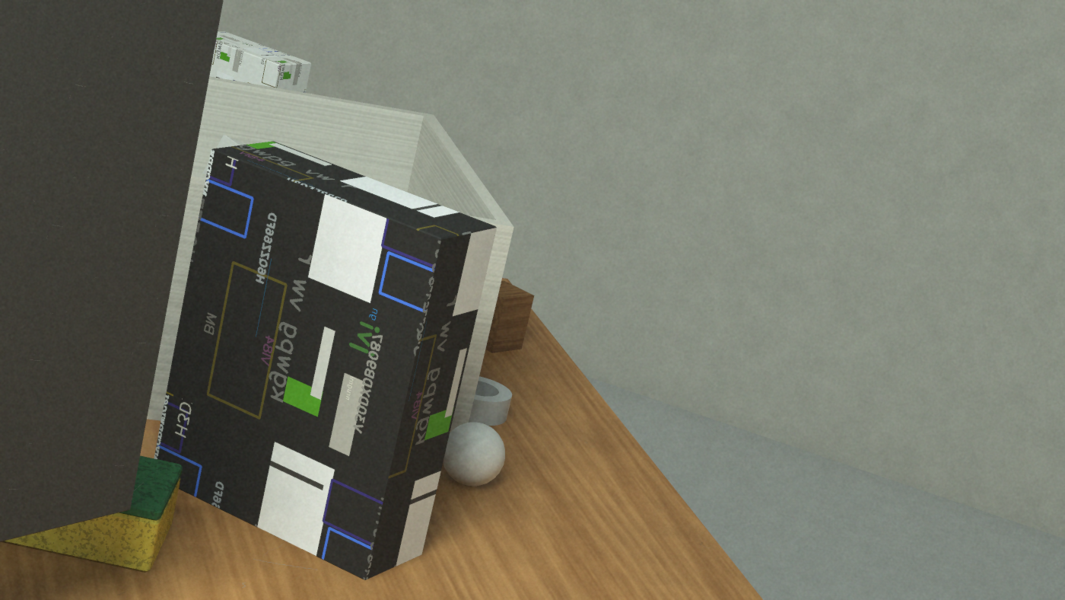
1. The ball @ (474,454) is how far from the camera? Tell me briefly.
Estimated at 53.1 inches.
2. If you measured straight from the ball @ (474,454) to the spot at (570,226) with a ruler, what would you get? Tell me briefly.
The distance is about 119.1 inches.
3. I want to know how far the box @ (321,353) is from the spot at (455,345). Tell me briefly.
They're about 3.1 inches apart.
4. How far into the scene is the box @ (321,353), counting from the camera? Tell me briefly.
Somewhere near 46.9 inches.
5. Which is closer to the camera if you compare the spot at (437,346) and the spot at (1023,292)? Tell me briefly.
That's the spot at (437,346).
6. What distance separates the spot at (75,564) from the camera? Tell me briefly.
I'd say 44.8 inches.
7. Tell me which of the spot at (570,226) and the spot at (455,345) sits nearer to the lens. Tell me briefly.
That's the spot at (455,345).
